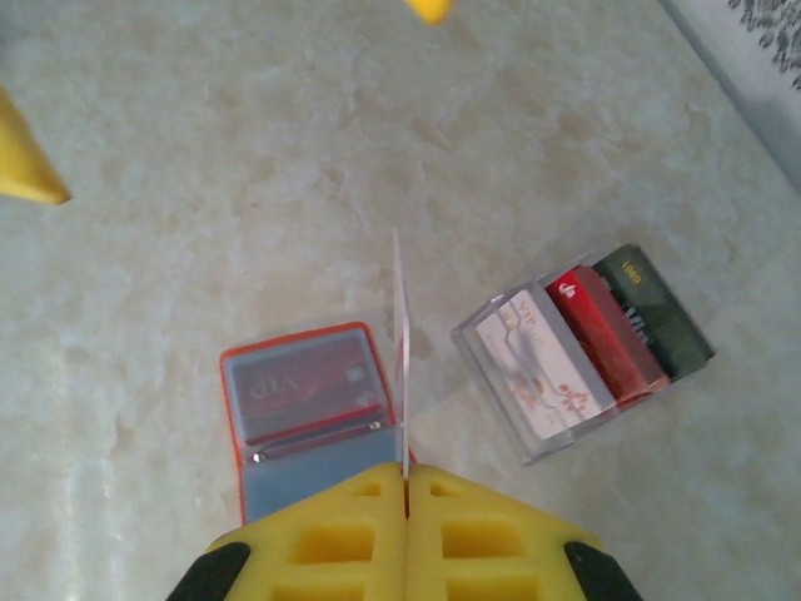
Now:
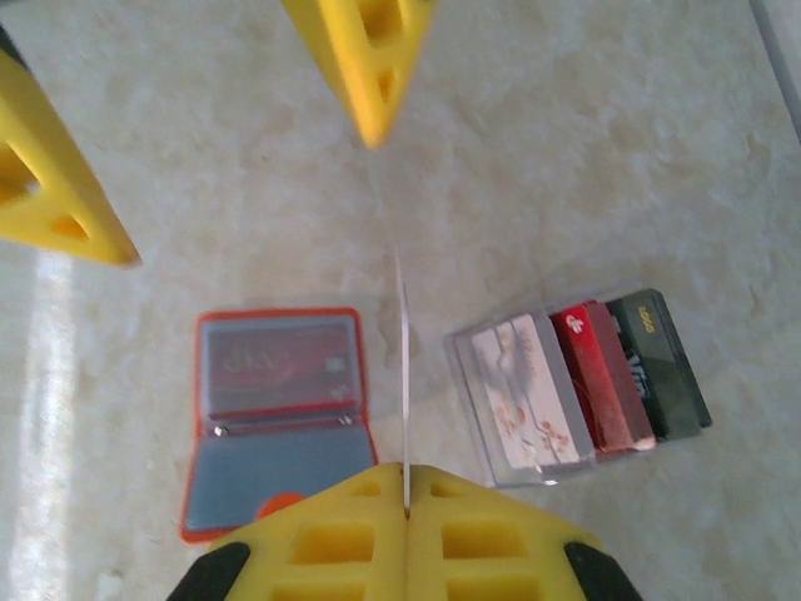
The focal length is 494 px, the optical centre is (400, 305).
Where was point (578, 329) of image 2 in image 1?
[572, 293]
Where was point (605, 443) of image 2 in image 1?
[622, 392]
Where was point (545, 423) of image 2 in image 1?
[562, 386]
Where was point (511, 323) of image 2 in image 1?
[510, 302]
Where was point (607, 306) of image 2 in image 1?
[594, 268]
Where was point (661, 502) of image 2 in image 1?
[692, 448]
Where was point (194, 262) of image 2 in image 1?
[206, 307]
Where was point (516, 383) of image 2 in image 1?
[527, 357]
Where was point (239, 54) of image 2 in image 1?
[214, 120]
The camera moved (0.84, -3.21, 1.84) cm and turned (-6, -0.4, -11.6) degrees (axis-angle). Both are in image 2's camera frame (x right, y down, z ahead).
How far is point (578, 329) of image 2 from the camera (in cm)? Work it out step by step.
Same point in image 1: (572, 293)
Lens distortion: small
Corrected for the turn = (572, 293) rotated by (6, 0.4, 11.6) degrees = (581, 277)
Parallax in y = 277 - 329 = -52 px
Pixels from centre = 277 - 305 = -28 px
Depth = (focal length × move down - pixels from centre × move ahead) / parallax = (494 × (-3.21) - (-28) × 1.84) / (-52) = (-1585.74 - (-51.52)) / (-52) = -1534.22 / (-52) = 29.5 cm
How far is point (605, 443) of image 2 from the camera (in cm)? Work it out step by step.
Same point in image 1: (622, 392)
Lens distortion: small
Corrected for the turn = (622, 392) rotated by (6, 0.4, 11.6) degrees = (606, 382)
Parallax in y = 382 - 443 = -61 px
Pixels from centre = 382 - 305 = 77 px
Depth = (focal length × move down - pixels from centre × move ahead) / parallax = (494 × (-3.21) - 77 × 1.84) / (-61) = (-1585.74 - 141.68) / (-61) = -1727.42 / (-61) = 28.3 cm
